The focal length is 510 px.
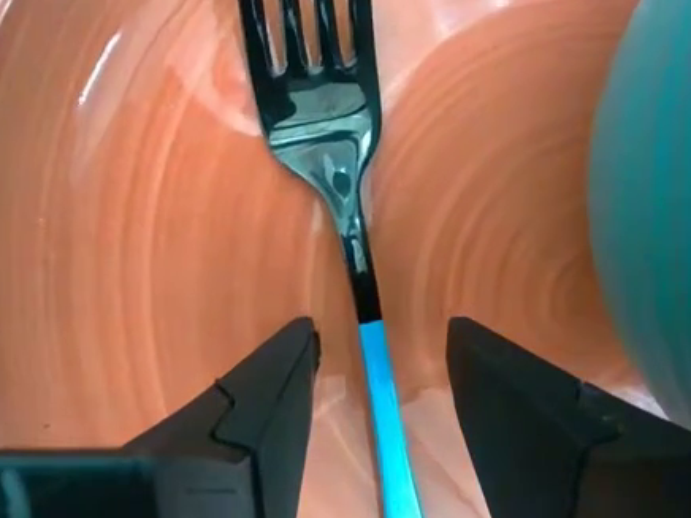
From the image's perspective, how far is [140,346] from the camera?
0.101 meters

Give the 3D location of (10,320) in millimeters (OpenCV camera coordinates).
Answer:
(-62, 11, 93)

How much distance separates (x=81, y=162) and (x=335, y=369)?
0.065 m

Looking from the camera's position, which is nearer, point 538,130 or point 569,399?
point 569,399

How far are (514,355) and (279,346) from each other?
4.1 centimetres

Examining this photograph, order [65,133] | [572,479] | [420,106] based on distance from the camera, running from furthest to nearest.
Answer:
[420,106] > [65,133] > [572,479]

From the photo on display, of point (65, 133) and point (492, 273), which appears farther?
point (492, 273)

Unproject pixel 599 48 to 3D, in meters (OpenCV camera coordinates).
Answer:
(0.058, -0.048, 0.116)

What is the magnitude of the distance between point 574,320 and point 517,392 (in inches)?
2.15

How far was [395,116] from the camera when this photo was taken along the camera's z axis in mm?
111

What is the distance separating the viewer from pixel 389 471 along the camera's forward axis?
112 mm

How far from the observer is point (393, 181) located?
11.2cm

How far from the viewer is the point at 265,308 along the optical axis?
0.107 meters

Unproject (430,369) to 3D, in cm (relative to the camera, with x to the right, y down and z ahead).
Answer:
(1.9, 2.5, 11.7)

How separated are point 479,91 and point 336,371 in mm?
69

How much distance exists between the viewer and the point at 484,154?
115 millimetres

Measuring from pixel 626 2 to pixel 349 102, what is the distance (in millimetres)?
70

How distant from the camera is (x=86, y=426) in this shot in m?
0.099

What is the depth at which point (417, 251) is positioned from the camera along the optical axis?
0.377ft

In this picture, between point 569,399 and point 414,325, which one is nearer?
point 569,399

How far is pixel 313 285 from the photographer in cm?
10.8

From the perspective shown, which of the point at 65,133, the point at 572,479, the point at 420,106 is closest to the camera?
the point at 572,479

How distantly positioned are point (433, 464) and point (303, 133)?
0.079 metres
